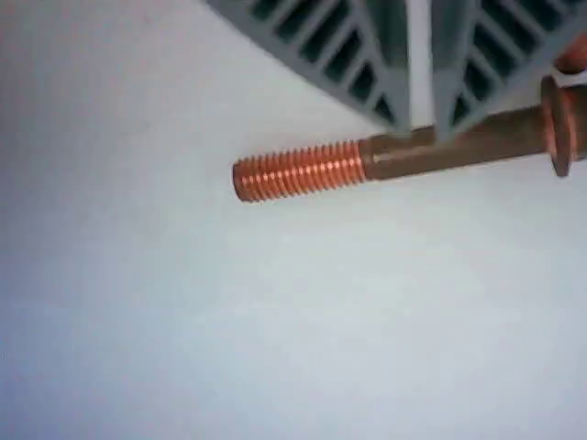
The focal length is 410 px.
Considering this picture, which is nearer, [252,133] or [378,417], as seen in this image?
[378,417]

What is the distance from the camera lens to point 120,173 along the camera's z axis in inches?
9.26

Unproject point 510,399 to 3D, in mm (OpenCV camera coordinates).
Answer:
(84, 69, 160)

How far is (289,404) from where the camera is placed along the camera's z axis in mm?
167

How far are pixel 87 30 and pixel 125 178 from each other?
0.08 meters

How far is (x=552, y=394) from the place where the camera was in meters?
0.16

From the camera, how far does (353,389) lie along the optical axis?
0.17m

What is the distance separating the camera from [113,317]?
0.20 metres

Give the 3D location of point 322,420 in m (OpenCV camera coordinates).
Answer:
(0.011, 0.078, 0.163)

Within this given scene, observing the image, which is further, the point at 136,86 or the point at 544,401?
the point at 136,86

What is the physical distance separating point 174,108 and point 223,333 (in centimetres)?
12.8

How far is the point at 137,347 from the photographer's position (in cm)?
18.7

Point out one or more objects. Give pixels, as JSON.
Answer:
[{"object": "copper bolt", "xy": [368, 166]}]

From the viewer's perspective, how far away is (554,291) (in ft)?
0.60

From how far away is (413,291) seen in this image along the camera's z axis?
189mm

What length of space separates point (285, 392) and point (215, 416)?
0.096 feet

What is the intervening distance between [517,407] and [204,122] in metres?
0.20

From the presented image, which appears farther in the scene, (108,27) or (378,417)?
(108,27)
